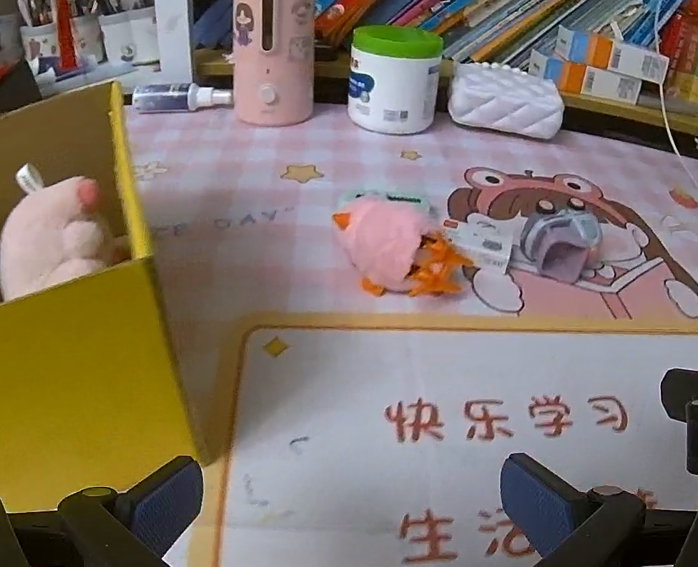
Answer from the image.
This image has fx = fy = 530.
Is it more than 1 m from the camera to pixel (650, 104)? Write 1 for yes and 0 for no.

0

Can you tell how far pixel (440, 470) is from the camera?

approximately 0.240 m

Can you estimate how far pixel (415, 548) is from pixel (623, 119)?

approximately 0.642 m

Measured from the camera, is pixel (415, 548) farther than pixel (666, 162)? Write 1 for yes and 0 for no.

0

